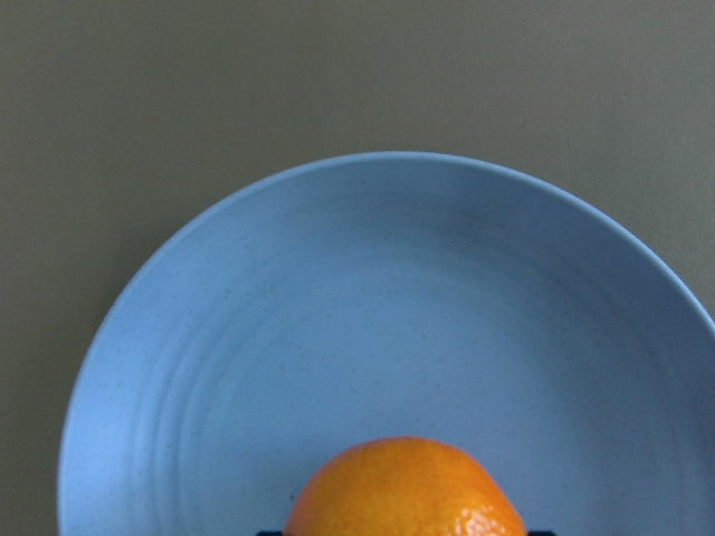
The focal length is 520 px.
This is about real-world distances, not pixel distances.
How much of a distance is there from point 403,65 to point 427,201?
0.060 meters

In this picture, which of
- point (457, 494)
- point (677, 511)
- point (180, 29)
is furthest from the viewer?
point (180, 29)

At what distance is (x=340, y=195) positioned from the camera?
17.4 cm

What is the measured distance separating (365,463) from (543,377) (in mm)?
81

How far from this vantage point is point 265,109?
20.4 cm

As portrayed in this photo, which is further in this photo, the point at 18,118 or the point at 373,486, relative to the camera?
the point at 18,118

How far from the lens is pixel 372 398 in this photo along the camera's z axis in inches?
7.42

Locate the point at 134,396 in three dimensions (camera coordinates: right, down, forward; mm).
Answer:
(-80, 46, 183)

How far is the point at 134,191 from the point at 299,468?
12.7 centimetres

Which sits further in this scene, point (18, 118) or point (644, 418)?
point (18, 118)

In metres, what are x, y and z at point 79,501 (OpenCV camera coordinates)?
(-0.095, 0.080, 0.175)

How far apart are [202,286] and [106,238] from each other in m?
0.059

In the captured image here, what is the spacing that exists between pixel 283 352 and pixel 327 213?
55 millimetres

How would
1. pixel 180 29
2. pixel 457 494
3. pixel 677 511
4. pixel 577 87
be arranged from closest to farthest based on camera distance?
pixel 457 494 < pixel 677 511 < pixel 577 87 < pixel 180 29

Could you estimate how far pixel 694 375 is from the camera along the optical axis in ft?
0.519

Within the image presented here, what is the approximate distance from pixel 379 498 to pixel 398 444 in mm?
18

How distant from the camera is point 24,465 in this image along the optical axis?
21.2cm

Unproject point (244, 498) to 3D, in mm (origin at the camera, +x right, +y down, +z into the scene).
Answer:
(-42, 85, 190)

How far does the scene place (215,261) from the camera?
0.589ft

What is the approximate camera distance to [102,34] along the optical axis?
0.214 m

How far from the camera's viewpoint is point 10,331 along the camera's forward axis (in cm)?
21.5

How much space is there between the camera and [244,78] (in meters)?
0.205

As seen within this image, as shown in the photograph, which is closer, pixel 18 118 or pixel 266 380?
pixel 266 380
